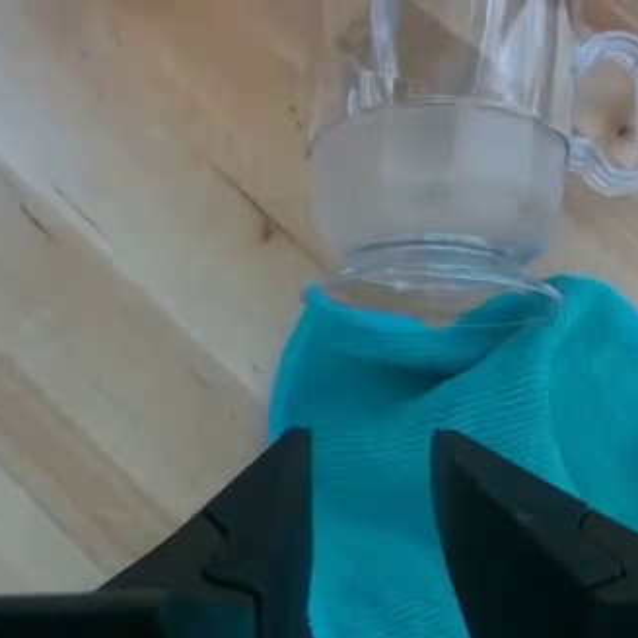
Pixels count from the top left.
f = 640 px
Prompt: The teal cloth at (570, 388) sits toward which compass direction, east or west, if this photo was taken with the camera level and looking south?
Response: west

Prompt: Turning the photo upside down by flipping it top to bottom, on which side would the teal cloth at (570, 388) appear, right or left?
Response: right

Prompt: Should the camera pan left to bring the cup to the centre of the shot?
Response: no

